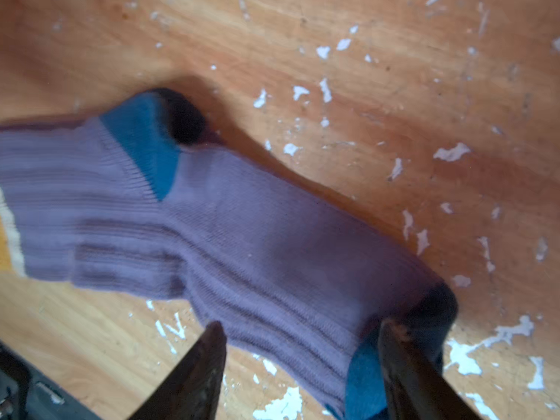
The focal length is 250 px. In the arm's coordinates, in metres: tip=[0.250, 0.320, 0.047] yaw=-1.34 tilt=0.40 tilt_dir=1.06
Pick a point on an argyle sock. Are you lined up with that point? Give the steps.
Argyle sock: at (97, 207)
Going straight down, the gripper lands at: (313, 303)
Gap right in the image ≈ -0.120 m
Gap up in the image ≈ 0.032 m
Image right, in the arm's axes = (cos(yaw), sin(yaw)) = (cos(-1.34), sin(-1.34)) = (0.229, -0.973)
Image up, in the arm's axes = (-sin(yaw), cos(yaw)) = (0.973, 0.229)
Move = gap right * image right + gap up * image up = -0.120 * (0.229, -0.973) + 0.032 * (0.973, 0.229) = (0.004, 0.124) m
New position = tip + move = (0.250, 0.320) + (0.004, 0.124) = (0.254, 0.444) m
Length of the move = sqrt(0.004^2 + 0.124^2) = 0.124 m
Lined up (within 0.02 m)? 0.124 >= 0.02, so no
